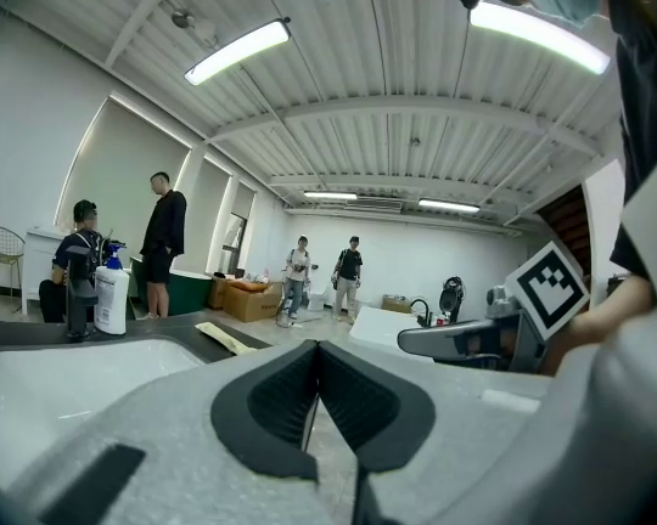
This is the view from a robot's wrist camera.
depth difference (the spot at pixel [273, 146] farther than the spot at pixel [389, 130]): 2.4 ft
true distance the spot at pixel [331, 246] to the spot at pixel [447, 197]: 9.9 ft
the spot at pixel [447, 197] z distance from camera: 11.3 ft
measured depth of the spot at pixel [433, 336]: 0.5 ft
